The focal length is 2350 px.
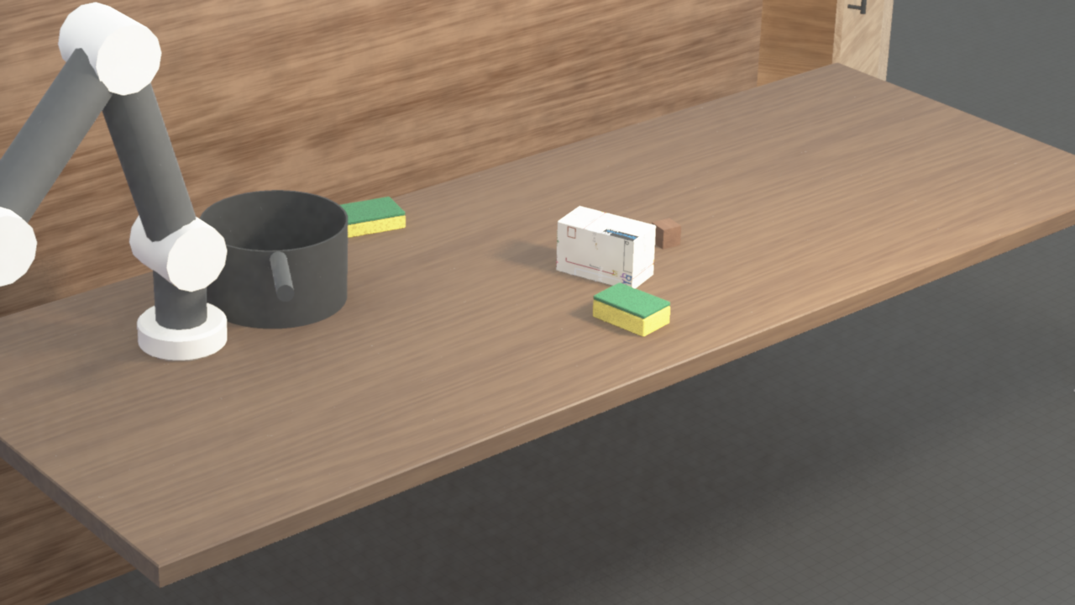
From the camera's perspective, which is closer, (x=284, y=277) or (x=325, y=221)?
(x=284, y=277)

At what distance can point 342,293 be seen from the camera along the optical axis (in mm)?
3170

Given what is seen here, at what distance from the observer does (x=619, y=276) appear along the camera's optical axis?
3247mm

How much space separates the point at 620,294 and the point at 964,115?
0.963 metres

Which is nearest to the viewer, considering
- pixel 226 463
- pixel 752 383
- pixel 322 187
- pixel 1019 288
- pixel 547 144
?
pixel 226 463

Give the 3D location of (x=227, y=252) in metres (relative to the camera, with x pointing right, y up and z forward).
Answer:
(-0.407, 0.066, 3.082)

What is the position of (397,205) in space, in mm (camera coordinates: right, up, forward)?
(-204, 141, 3422)

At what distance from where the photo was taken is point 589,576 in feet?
12.213

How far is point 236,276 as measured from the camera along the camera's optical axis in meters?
3.091

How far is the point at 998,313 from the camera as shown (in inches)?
180.76

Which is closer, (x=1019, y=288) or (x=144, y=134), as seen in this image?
(x=144, y=134)

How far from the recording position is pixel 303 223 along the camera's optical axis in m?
3.255

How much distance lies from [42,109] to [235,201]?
492 mm

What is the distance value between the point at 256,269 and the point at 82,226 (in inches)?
17.59

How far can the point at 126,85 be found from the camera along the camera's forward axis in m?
2.822

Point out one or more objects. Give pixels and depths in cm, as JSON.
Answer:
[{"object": "box", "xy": [605, 247], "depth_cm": 324.0}]

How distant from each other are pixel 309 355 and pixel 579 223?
44.8 centimetres

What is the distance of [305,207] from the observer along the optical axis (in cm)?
324.4
